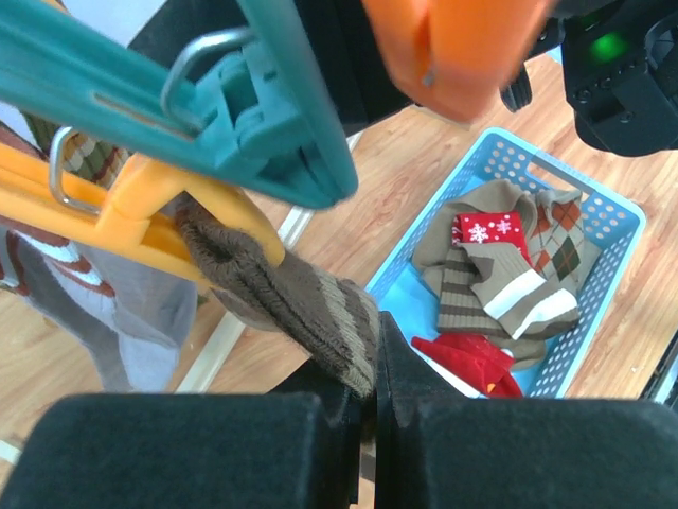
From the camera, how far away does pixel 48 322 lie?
511mm

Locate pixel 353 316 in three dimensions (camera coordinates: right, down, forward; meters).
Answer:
(0.003, 0.014, 0.103)

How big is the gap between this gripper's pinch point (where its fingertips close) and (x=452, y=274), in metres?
0.366

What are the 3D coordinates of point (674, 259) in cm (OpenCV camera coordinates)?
(43.6, 0.6, 55.7)

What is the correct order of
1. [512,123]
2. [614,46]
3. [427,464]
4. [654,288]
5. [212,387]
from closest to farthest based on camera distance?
[427,464] → [614,46] → [212,387] → [654,288] → [512,123]

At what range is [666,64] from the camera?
0.589ft

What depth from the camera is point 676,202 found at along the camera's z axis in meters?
0.595

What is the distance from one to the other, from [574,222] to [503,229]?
0.089 m

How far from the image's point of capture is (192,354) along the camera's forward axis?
0.504 metres

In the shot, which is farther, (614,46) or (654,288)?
(654,288)

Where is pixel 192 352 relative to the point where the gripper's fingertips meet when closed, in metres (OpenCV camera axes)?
(-0.168, 0.086, 0.356)

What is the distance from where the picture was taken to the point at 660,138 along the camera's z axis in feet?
0.651

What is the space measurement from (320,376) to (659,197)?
2.248 feet

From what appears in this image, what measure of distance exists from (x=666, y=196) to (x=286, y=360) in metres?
0.557

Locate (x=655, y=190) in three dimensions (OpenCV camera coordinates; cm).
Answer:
(44.2, -9.0, 60.2)

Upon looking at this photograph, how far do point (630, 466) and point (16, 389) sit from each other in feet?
1.937

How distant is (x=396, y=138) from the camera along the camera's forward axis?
63.3 centimetres

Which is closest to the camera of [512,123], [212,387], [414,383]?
[414,383]

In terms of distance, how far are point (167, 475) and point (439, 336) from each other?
0.490 m

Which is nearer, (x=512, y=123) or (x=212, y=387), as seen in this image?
(x=212, y=387)

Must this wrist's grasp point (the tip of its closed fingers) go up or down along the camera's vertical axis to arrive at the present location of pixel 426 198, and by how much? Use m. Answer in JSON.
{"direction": "up", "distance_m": 0.093}

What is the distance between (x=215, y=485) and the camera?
3.1cm

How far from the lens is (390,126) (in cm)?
64.3

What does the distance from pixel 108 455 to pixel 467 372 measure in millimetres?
419

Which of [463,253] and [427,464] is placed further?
[463,253]

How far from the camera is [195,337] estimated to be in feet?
1.676

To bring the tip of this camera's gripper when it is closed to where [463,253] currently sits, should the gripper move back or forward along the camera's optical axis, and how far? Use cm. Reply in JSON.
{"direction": "forward", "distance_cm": 34.7}
